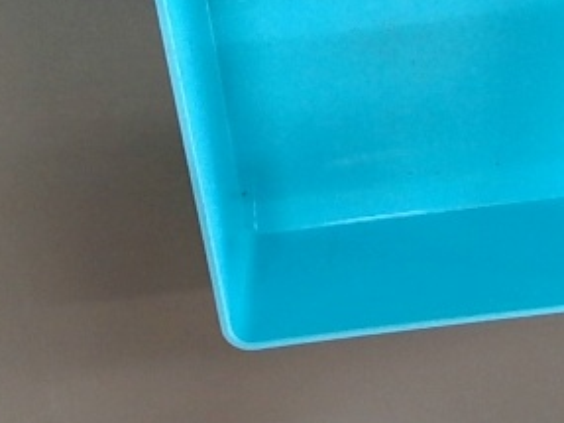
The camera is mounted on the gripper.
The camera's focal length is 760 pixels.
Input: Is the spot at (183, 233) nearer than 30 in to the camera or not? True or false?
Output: true
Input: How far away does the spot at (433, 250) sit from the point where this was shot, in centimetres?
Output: 42.6 cm
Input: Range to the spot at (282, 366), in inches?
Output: 20.0 in
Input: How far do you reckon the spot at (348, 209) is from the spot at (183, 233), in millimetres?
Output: 100 mm
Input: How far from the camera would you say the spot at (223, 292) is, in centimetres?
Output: 35.3 cm
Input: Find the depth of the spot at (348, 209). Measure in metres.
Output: 0.458 m
